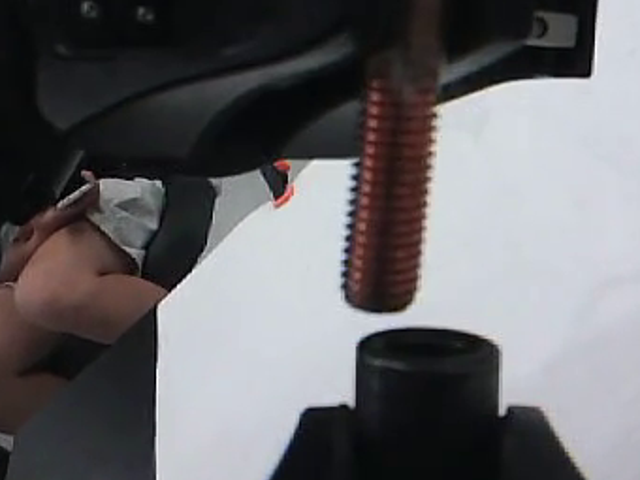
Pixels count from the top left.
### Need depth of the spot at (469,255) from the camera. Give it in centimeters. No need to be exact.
47cm

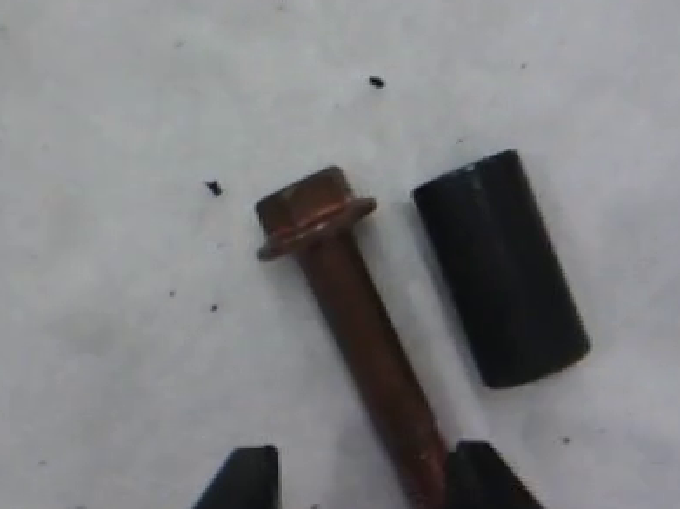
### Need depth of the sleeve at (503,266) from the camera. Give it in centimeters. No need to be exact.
13cm

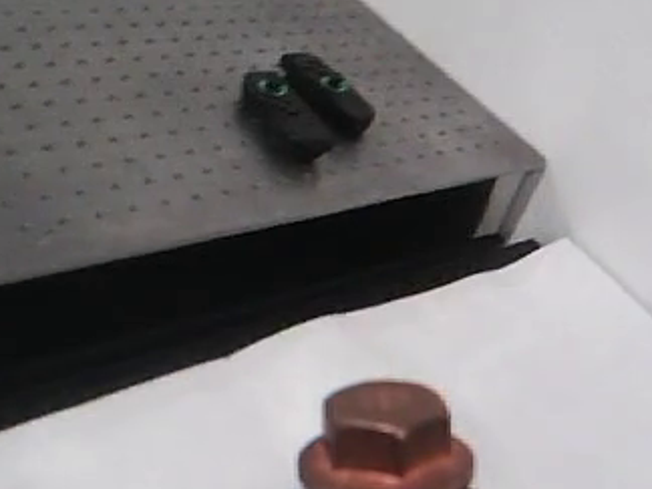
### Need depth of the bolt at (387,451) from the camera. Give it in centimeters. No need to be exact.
10cm

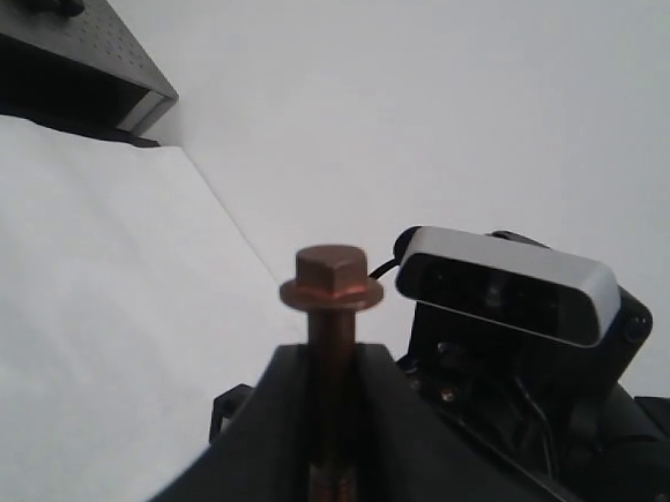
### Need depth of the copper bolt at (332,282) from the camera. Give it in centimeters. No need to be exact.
10cm

